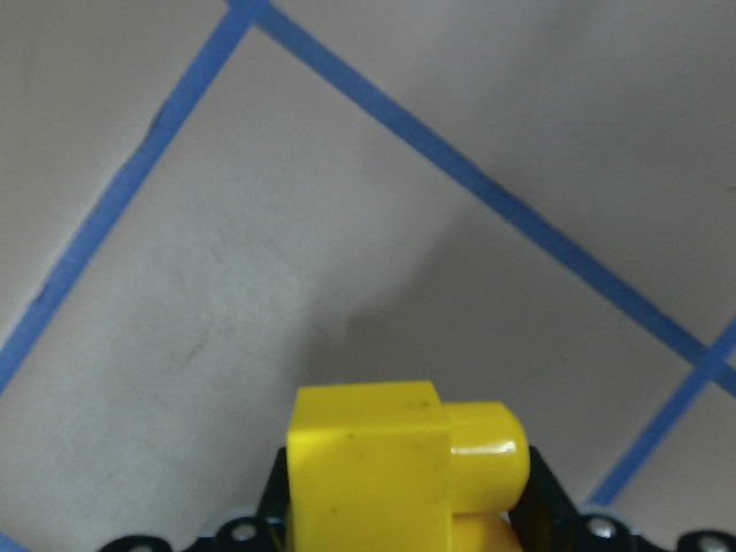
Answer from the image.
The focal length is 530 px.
1. What's the range from the camera to point [351, 469]?
(1) 0.120 m
(2) 0.263 m
(1)
2. Estimate, in the real 3D scene, the distance from point [351, 469] to point [25, 290].
(1) 0.164 m
(2) 0.076 m
(1)
3. Can you estimate how far point [613, 70] is from point [67, 321]?
(1) 0.457 m
(2) 0.239 m
(2)
